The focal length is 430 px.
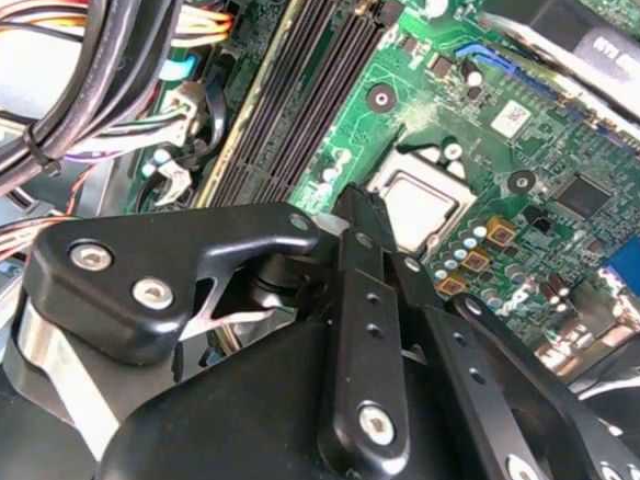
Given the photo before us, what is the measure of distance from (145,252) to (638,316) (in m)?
0.230

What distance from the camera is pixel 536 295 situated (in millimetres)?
230

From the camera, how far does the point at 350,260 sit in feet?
0.354

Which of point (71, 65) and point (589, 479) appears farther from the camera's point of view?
point (71, 65)

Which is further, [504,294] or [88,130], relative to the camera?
[504,294]

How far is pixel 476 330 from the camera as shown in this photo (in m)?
0.110

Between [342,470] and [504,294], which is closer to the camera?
[342,470]

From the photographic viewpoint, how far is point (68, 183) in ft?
0.705

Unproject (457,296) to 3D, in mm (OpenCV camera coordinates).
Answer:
(39, 16, 121)

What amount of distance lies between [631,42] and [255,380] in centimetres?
11.1

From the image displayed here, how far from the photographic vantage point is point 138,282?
0.073 m

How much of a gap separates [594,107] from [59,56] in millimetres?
202

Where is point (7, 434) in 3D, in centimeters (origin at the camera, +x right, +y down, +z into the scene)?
(-16.2, 10.1, 22.5)

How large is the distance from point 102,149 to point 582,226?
209 mm

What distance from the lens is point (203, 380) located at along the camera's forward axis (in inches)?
2.60

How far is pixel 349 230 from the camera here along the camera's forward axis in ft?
0.402

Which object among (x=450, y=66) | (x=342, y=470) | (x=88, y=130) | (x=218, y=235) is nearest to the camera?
(x=342, y=470)

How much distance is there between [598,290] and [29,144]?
0.249 meters

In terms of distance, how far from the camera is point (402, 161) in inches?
7.30

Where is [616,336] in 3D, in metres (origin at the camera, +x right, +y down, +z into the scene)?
(0.138, 0.045, 0.197)

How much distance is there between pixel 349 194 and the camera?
153 mm

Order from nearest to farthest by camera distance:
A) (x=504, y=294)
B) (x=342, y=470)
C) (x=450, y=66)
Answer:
(x=342, y=470) < (x=450, y=66) < (x=504, y=294)

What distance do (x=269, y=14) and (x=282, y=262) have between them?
0.339ft
